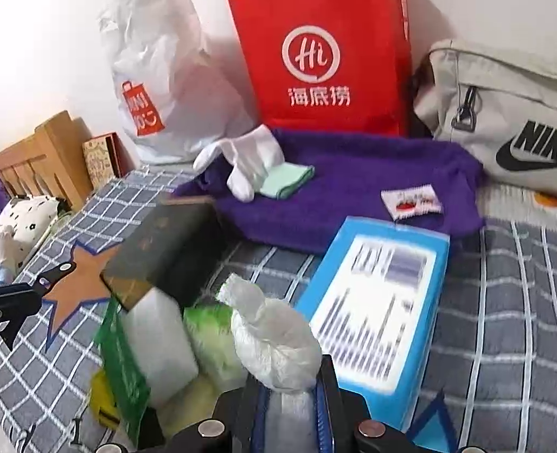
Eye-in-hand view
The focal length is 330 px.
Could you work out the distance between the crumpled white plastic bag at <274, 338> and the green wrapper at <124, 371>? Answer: 0.160 m
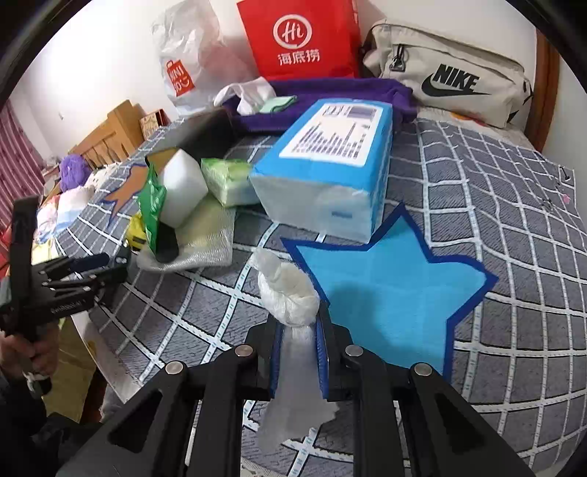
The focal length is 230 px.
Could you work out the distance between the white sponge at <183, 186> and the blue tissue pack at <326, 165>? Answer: 0.117 m
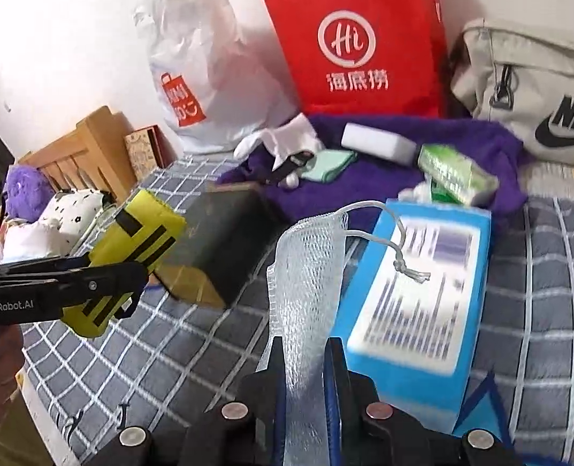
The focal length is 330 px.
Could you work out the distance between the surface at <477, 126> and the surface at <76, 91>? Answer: 1.249 m
